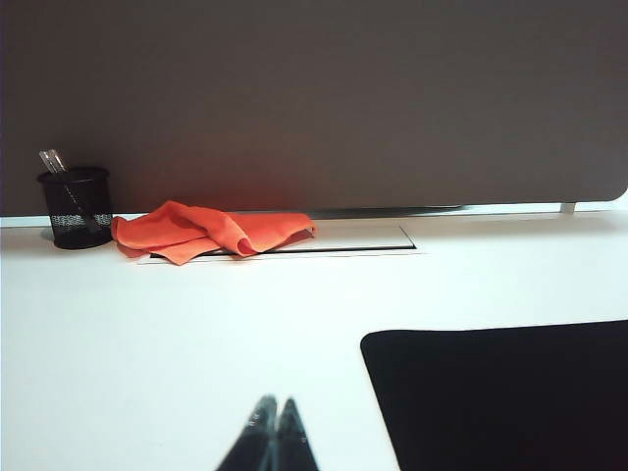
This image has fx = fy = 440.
[request] Depth estimate for the surface at (127,130), please. Roughly is fine.
[reply] The surface at (127,130) lies at roughly 0.65 meters from the camera.
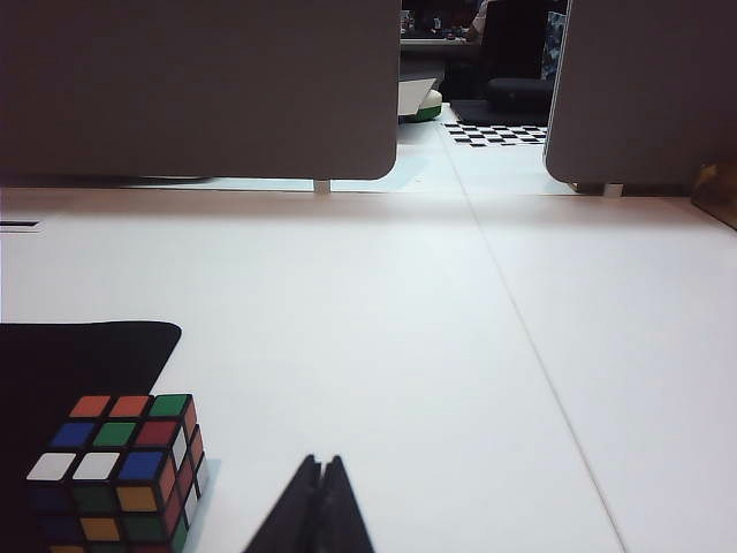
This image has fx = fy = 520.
[request] Depth estimate for the surface at (593,28), please. Roughly is fine.
[reply] The surface at (593,28) lies at roughly 0.62 meters from the camera.
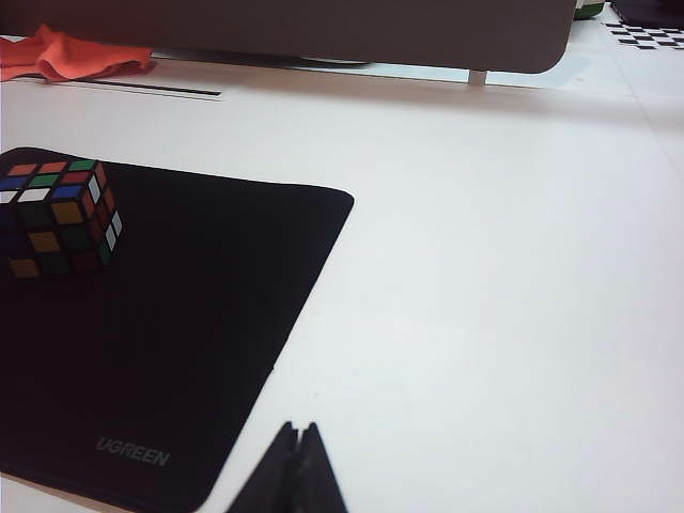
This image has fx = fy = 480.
[request] Depth estimate for the surface at (159,364), please. Roughly is fine.
[reply] The surface at (159,364) lies at roughly 0.26 meters from the camera.
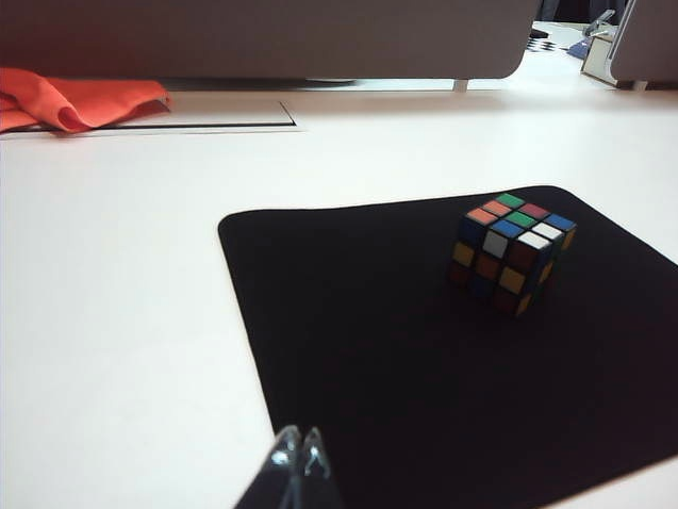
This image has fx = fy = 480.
[request] Depth estimate for the surface at (616,224), please. Roughly is fine.
[reply] The surface at (616,224) lies at roughly 0.46 meters from the camera.
